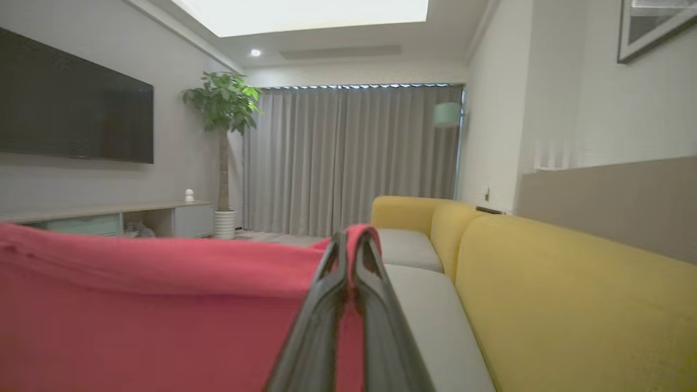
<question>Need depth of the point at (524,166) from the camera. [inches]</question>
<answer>around 56.5 inches</answer>
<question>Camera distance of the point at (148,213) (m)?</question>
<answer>around 2.408 metres</answer>
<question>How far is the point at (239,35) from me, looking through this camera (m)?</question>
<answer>around 2.813 metres</answer>
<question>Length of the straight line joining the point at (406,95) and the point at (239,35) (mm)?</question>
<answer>around 1980 millimetres</answer>
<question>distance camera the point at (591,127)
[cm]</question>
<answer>around 124.0 centimetres</answer>
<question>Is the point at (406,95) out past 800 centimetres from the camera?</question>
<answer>no</answer>
